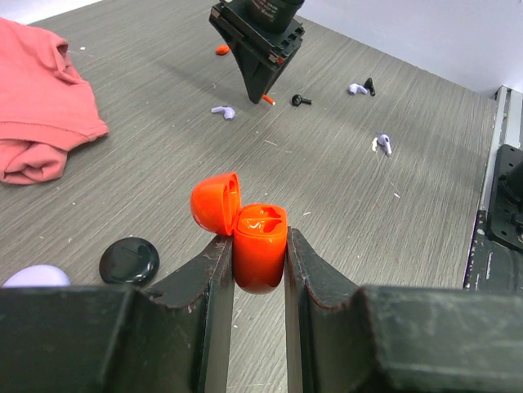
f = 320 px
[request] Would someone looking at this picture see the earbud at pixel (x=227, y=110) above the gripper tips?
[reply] Yes.
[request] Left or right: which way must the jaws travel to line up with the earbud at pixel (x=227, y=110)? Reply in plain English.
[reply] Relative to my fingers, the earbud at pixel (x=227, y=110) is on my left.
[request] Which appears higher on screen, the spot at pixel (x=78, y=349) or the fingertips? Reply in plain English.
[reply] In the shot, the fingertips appear higher than the spot at pixel (x=78, y=349).
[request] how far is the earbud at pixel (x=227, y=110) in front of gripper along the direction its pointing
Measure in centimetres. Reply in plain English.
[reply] The along-axis distance from the fingertips to the earbud at pixel (x=227, y=110) works out to 27.7 centimetres.
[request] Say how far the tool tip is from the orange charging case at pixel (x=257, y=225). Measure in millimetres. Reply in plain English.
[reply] The orange charging case at pixel (x=257, y=225) lies roughly 27 millimetres from the fingertips.
